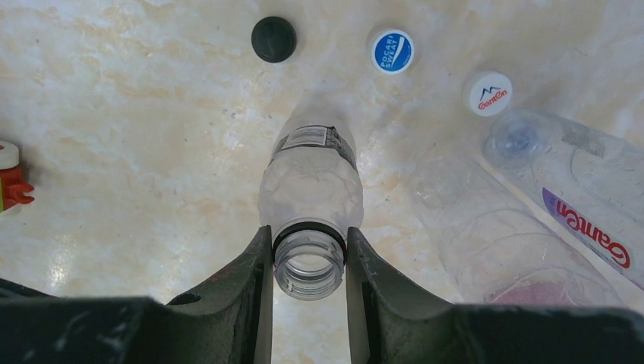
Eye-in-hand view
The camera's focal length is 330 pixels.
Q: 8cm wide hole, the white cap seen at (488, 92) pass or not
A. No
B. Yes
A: B
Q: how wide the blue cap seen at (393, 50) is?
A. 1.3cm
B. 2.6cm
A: B
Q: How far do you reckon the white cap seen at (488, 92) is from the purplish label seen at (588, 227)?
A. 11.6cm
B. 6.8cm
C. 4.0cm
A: A
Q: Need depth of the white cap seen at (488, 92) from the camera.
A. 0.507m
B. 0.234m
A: B
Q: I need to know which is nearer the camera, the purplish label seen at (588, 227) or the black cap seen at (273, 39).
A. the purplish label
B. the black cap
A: A
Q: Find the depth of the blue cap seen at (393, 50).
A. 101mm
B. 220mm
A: B
